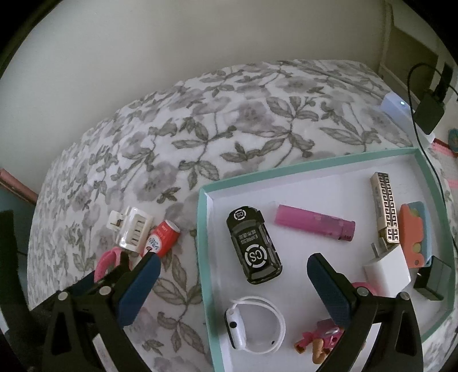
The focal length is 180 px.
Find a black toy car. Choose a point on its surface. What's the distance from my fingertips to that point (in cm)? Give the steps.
Where the fingertips would meet: pixel (233, 250), depth ≈ 12.9 cm
Black toy car: pixel (258, 257), depth ≈ 13.3 cm
Ahead = object depth − fingertip depth = 13.3 − 12.9 = 0.4 cm
Right of the fingertips ≈ 1.9 cm
Down from the fingertips ≈ 0.8 cm
Total distance = √(ahead² + right² + down²) = √(0.4² + 1.9² + 0.8²) = 2.1 cm
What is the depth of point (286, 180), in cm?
17.6
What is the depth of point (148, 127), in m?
0.291
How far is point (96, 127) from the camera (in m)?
0.397
